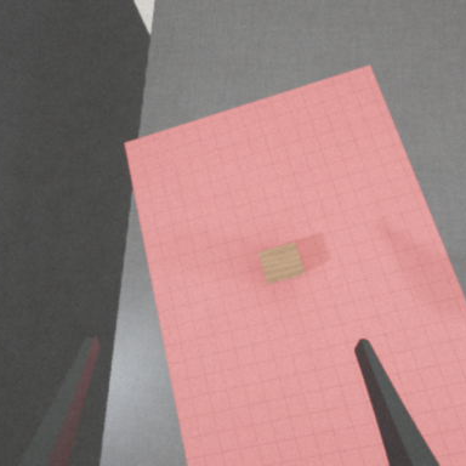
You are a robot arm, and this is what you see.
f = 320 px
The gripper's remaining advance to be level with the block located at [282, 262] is 0.16 m.
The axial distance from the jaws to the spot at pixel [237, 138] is 0.33 m.
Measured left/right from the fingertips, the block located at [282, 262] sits 0.06 m right.
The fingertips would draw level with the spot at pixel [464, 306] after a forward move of 0.14 m.
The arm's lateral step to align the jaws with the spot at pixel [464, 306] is 0.26 m right.
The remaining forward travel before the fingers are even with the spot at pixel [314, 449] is 0.04 m.
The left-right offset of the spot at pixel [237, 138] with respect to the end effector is 0.02 m right.
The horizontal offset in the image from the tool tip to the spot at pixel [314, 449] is 0.10 m right.
